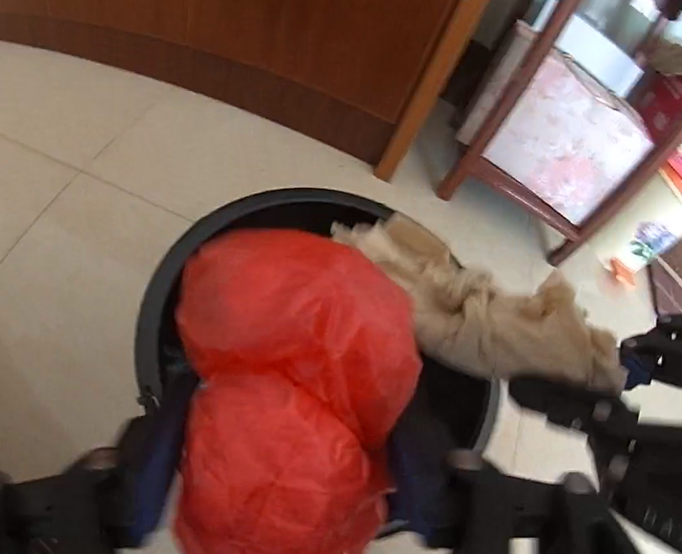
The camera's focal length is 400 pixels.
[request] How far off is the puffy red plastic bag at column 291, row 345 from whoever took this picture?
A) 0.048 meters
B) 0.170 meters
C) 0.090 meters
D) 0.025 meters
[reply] C
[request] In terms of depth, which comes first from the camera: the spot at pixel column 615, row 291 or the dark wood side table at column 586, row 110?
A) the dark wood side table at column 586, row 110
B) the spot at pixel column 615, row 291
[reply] A
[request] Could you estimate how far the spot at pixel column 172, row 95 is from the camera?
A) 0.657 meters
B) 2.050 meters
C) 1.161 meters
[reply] A
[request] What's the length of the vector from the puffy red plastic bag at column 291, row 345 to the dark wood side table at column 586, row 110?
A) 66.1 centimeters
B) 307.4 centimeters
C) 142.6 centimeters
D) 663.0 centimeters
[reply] A
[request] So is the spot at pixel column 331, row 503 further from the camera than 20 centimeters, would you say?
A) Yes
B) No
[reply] B
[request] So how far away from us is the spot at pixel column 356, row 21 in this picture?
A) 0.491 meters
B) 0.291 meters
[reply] A
